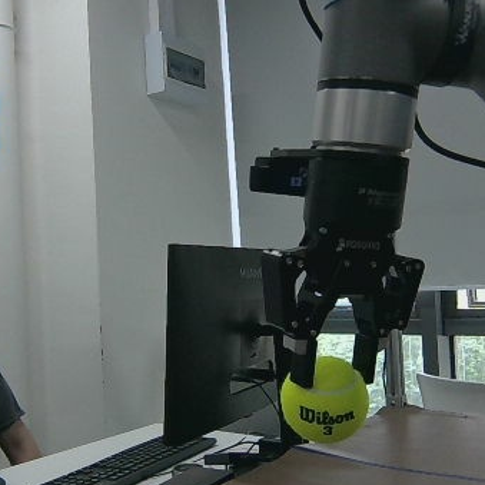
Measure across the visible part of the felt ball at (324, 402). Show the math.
Physical span ~ 7.1 cm
Edges: (289, 425), (362, 378)
Span in pixels = sqrt((362 - 289)**2 + (425 - 378)**2) = 87 px
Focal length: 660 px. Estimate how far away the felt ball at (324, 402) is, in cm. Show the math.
Distance from the camera = focal length * physical span / span in pixels = 660 * 7.1 / 87 = 53.9 cm
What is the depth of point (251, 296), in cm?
124.8
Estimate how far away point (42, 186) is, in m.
2.464
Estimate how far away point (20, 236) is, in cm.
248.8
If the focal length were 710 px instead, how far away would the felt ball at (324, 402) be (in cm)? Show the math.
Distance from the camera = focal length * physical span / span in pixels = 710 * 7.1 / 87 = 57.9 cm
